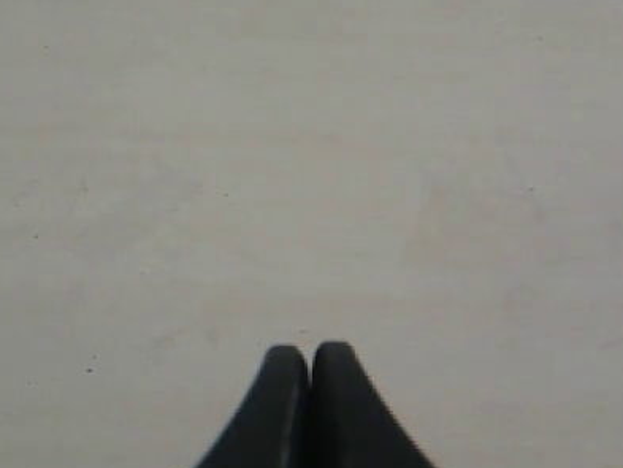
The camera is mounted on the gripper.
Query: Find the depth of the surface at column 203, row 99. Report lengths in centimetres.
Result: 47.8 centimetres
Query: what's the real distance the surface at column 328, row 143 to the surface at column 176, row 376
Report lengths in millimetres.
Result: 186 millimetres
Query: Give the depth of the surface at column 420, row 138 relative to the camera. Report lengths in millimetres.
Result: 465 millimetres
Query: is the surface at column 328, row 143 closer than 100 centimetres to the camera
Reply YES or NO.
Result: YES
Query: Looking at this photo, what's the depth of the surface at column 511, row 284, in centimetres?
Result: 37.4 centimetres
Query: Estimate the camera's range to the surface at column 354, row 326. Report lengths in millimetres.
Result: 345 millimetres
